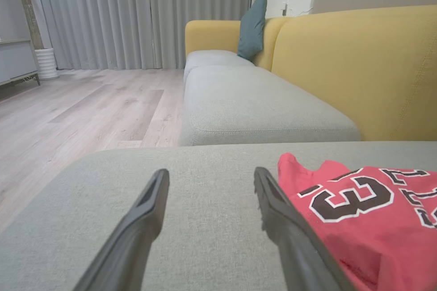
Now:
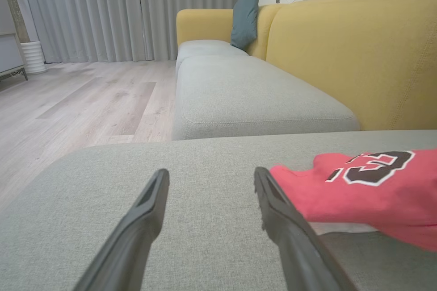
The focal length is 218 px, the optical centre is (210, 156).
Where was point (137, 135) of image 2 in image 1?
[145, 141]
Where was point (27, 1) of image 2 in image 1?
[42, 10]
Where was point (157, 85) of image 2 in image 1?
[165, 92]
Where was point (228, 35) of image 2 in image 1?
[235, 46]
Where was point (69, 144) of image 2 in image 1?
[79, 148]
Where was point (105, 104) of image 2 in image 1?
[115, 110]
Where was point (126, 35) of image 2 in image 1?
[136, 44]
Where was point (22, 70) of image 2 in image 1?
[35, 76]
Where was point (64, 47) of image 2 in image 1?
[76, 54]
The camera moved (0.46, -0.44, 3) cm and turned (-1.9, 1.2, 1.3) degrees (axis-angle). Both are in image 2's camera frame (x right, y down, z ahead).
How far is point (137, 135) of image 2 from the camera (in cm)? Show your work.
Match in image 1: (145, 141)
Lens distortion: small
Corrected for the turn = (145, 141) rotated by (1.9, -1.2, -1.3) degrees = (139, 135)
Disparity in x = 139 - 137 = 2 px, too small to triangulate
Depth ≈ 127.1 cm
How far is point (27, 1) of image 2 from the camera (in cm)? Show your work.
Match in image 1: (42, 10)
Lens distortion: too large to triangulate
Depth ≈ 289.9 cm
